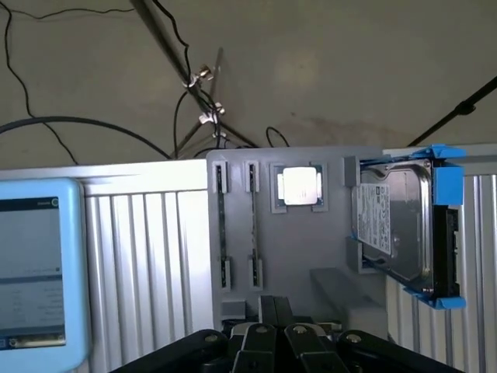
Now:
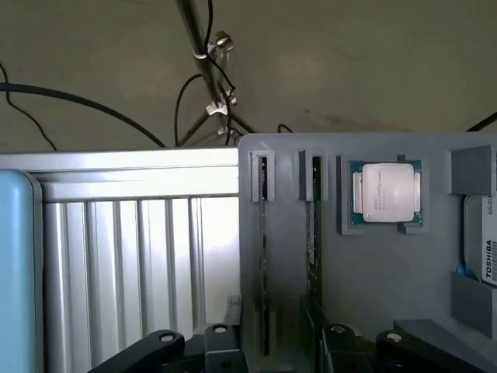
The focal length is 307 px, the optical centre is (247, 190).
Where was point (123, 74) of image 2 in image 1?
[127, 86]
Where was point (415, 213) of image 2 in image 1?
[318, 198]
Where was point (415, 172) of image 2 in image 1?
[317, 172]
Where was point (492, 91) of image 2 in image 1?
[461, 91]
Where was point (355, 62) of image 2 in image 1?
[335, 68]
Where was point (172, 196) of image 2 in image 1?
[165, 191]
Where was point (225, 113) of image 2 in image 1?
[215, 122]
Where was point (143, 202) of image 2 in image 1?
[147, 195]
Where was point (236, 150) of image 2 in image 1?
[205, 160]
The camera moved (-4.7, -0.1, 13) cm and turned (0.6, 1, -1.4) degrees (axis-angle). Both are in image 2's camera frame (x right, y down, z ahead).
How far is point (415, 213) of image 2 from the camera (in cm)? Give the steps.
Same point in image 1: (318, 198)
Lens distortion: small
Corrected for the turn = (318, 198) rotated by (-0.6, -1, 1.4) degrees = (312, 203)
Disparity in x = 312 - 415 = -103 px
Pixels from centre = 312 - 247 = 65 px
Depth = (focal length × move right - pixels from centre × move ahead) / disparity = (307 × (-4.7) - 65 × 13) / (-103) = (-1442.9 - 845) / (-103) = -2287.9 / (-103) = 22.2 cm
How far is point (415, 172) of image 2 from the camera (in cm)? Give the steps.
Same point in image 1: (317, 172)
Lens distortion: small
Corrected for the turn = (317, 172) rotated by (-0.6, -1, 1.4) degrees = (312, 177)
Disparity in x = 312 - 415 = -103 px
Pixels from centre = 312 - 247 = 65 px
Depth = (focal length × move right - pixels from centre × move ahead) / disparity = (307 × (-4.7) - 65 × 13) / (-103) = (-1442.9 - 845) / (-103) = -2287.9 / (-103) = 22.2 cm
